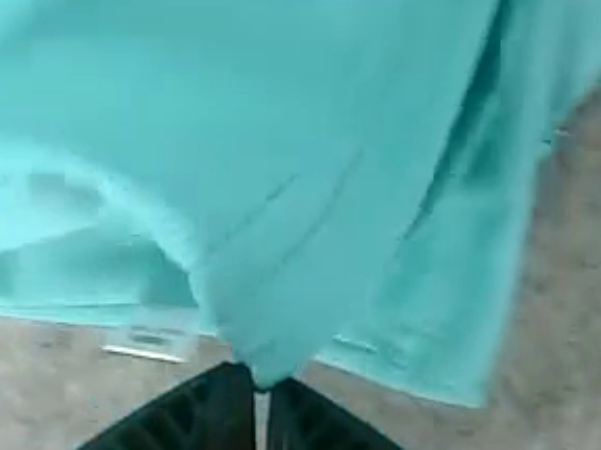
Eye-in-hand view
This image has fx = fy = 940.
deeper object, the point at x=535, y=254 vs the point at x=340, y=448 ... point at x=535, y=254
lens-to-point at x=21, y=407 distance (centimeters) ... 22.5
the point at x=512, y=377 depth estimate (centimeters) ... 21.0
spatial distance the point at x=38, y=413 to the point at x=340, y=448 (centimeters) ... 13.2
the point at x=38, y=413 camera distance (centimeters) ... 22.6
